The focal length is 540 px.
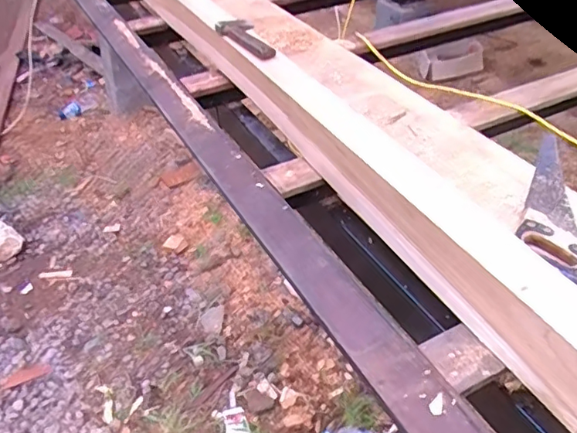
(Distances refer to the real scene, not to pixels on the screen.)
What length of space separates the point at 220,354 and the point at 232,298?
255mm

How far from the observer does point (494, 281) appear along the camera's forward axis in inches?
28.96

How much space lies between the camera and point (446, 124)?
1.258m

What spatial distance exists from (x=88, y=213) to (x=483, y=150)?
1.805 meters

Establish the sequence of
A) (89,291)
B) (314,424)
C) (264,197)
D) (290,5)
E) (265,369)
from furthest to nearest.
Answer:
(290,5) → (89,291) → (265,369) → (314,424) → (264,197)

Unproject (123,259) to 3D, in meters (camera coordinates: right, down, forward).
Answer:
(-0.658, 0.172, 2.177)

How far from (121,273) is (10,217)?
0.650m

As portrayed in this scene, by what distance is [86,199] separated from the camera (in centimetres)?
252.7

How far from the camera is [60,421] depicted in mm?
1509

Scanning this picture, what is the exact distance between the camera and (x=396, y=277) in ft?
3.357

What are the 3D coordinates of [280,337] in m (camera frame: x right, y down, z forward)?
(-0.026, 0.401, 1.806)

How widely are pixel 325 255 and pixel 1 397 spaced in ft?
3.950

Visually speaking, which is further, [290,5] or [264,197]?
[290,5]

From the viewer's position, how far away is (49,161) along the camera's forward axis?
2.730 meters

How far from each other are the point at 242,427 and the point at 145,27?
1.442 metres

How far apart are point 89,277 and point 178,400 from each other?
74.4cm

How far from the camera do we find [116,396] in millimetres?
1576

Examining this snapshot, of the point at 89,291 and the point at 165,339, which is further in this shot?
the point at 89,291

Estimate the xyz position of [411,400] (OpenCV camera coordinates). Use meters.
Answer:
(0.161, 0.241, 0.714)

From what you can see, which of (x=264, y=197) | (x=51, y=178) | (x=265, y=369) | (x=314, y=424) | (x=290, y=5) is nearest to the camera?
(x=264, y=197)

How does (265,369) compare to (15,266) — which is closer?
(265,369)

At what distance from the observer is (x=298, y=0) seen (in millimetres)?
2159

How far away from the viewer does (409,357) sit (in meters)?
0.765
